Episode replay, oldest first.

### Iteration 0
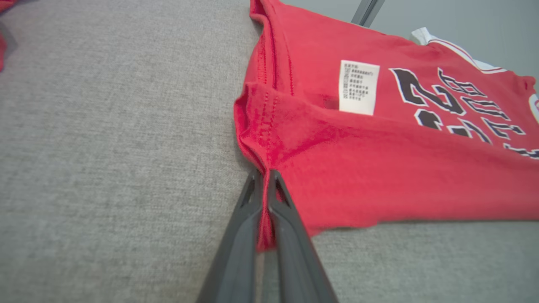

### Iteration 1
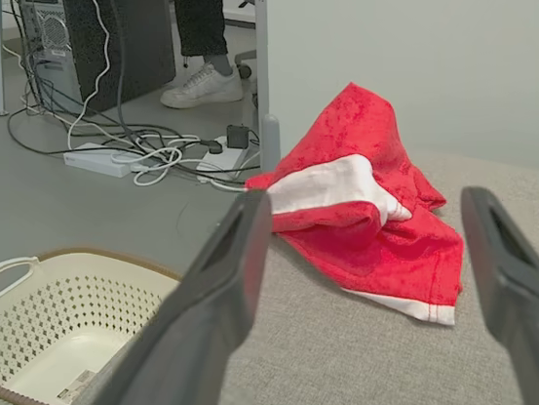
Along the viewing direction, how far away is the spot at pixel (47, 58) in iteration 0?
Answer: about 0.116m
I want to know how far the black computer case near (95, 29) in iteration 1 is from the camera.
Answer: about 1.588m
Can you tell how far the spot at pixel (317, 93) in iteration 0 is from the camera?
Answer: about 0.154m
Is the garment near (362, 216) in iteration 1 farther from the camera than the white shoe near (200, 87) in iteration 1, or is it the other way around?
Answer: the white shoe
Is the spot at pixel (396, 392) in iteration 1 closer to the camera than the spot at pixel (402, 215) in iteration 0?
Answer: nope
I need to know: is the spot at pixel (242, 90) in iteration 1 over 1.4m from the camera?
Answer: yep
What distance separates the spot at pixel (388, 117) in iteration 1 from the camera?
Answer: about 0.361m
